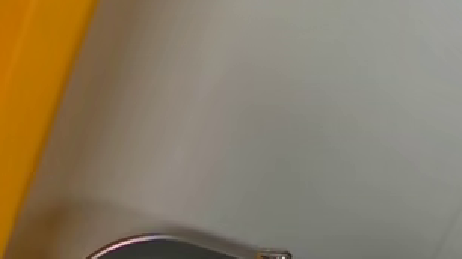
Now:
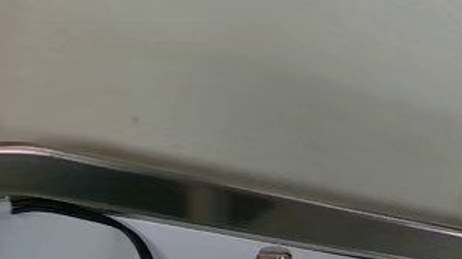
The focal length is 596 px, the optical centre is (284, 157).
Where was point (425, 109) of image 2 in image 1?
[401, 230]
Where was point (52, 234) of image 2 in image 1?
out of view
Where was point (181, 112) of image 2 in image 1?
[253, 217]
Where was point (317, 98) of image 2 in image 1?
[335, 217]
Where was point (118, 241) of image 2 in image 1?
out of view
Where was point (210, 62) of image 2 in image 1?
[275, 190]
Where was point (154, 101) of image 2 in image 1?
[238, 210]
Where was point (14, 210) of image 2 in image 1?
out of view
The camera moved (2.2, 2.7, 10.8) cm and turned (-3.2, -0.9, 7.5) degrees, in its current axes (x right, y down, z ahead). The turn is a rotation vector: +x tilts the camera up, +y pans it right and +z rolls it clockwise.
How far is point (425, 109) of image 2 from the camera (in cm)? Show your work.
Match in image 1: (401, 230)
Lens distortion: small
Without the rotation = (401, 230) rotated by (3.2, 0.9, -7.5) degrees = (417, 180)
Shift in y = 180 - 109 = 71 px
Pixels from centre = 180 - 157 = 23 px
Depth = (focal length * move down - pixels from centre * move ahead) / shift = (596 * 2.7 - 23 * 10.8) / 71 = (1609.2 - 248.4) / 71 = 1360.8 / 71 = 19.2 cm
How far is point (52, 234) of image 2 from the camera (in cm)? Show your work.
Match in image 1: out of view, so can't triangulate
Depth by eye ≈ 16.6 cm
